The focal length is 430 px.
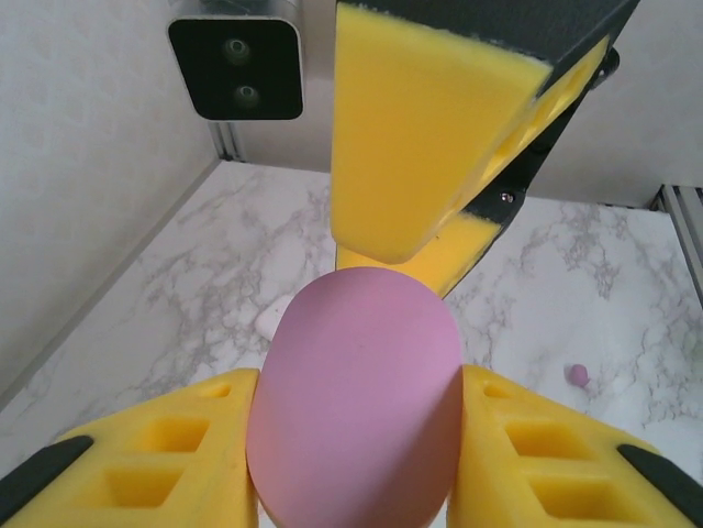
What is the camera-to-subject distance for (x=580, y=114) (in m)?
0.608

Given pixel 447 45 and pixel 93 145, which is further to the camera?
pixel 93 145

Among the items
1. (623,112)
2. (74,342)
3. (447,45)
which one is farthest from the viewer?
(623,112)

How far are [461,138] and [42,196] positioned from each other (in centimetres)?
55.9

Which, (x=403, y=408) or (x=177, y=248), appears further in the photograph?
(x=177, y=248)

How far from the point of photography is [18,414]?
0.442 m

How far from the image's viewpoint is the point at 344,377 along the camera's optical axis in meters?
0.082

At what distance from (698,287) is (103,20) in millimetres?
784

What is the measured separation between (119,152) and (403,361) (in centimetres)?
61.9

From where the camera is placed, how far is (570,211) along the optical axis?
61.0 cm

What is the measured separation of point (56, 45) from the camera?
471 millimetres

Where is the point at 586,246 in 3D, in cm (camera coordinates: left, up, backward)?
(-31.1, 2.2, -56.0)

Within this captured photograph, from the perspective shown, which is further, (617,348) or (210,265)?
(210,265)

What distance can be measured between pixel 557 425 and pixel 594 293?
1.662 feet

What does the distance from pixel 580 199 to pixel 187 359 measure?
0.638m

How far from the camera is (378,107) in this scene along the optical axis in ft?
0.220

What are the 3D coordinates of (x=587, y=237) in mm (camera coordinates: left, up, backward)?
(-319, 36, -572)

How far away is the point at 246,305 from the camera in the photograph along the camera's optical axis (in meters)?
0.527

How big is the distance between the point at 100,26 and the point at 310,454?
62.8cm

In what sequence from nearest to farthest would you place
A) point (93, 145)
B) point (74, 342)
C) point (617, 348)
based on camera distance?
point (617, 348)
point (74, 342)
point (93, 145)

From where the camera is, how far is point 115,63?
55.4 cm

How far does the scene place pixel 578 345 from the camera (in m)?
0.456

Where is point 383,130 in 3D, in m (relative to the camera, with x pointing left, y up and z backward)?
(-0.006, 0.021, -0.068)
